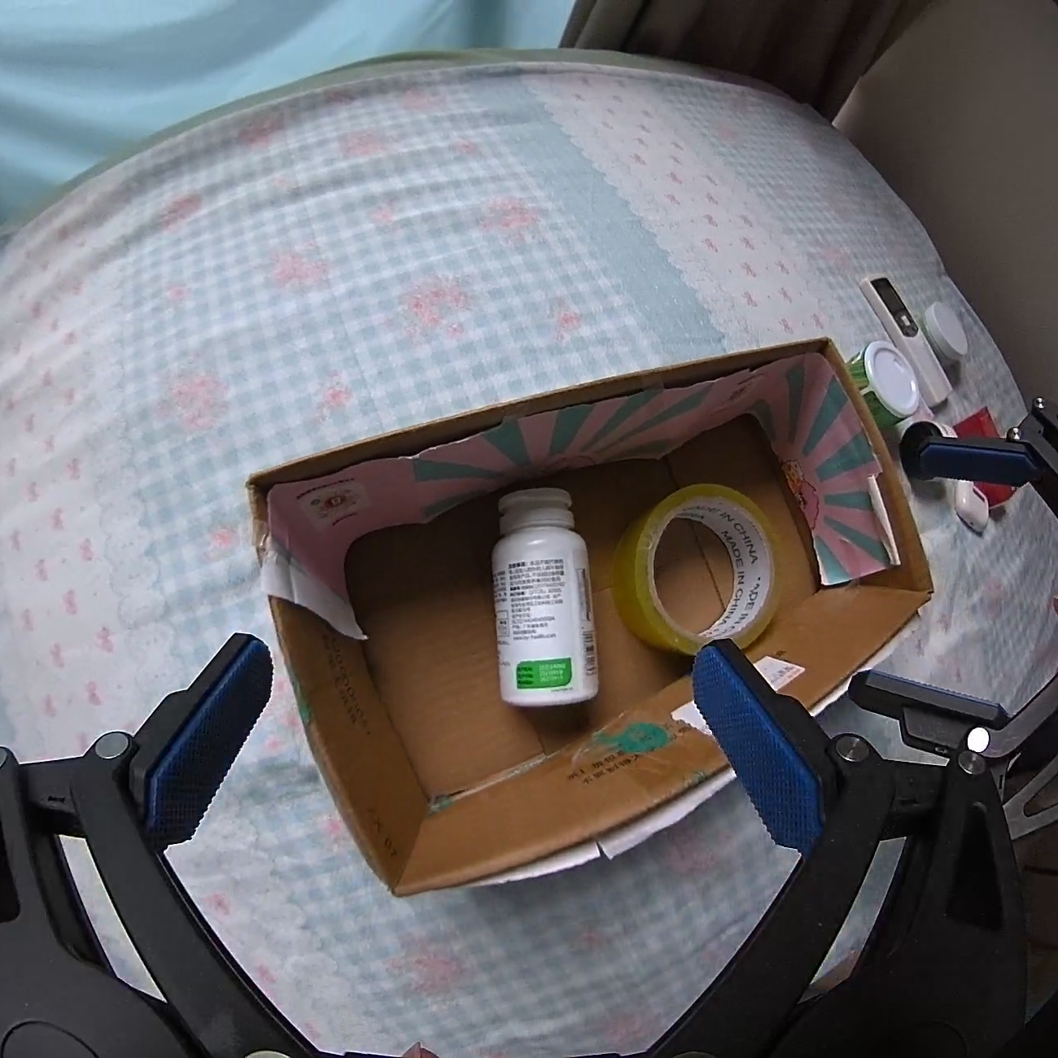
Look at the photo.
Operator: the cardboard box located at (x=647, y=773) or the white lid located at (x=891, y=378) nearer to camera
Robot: The cardboard box.
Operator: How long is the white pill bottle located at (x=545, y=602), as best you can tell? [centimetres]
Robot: Around 10.7 cm.
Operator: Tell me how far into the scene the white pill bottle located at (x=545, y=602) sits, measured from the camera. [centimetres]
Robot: Around 22.9 cm.
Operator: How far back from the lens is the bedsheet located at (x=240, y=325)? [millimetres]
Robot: Around 300 mm.
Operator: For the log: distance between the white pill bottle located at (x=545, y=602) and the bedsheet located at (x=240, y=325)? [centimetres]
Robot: Around 26.7 cm.
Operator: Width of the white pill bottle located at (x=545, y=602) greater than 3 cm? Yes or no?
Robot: Yes.
